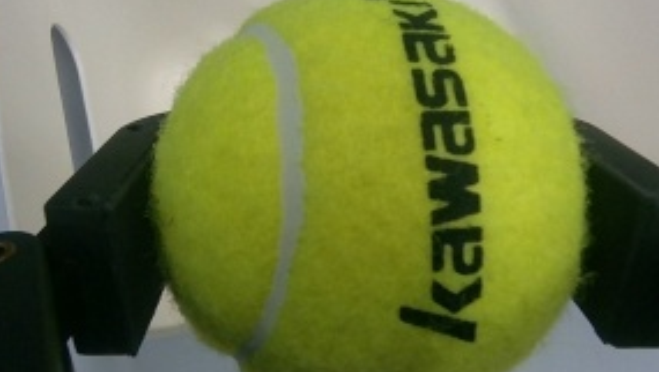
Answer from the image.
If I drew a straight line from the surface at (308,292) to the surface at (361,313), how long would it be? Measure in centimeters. 0.7 cm
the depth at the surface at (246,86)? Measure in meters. 0.066 m
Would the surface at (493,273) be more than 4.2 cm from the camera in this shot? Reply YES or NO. YES
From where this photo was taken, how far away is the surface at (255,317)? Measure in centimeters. 6.6 cm
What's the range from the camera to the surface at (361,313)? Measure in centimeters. 6.2 cm
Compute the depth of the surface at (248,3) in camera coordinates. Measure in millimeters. 278 mm
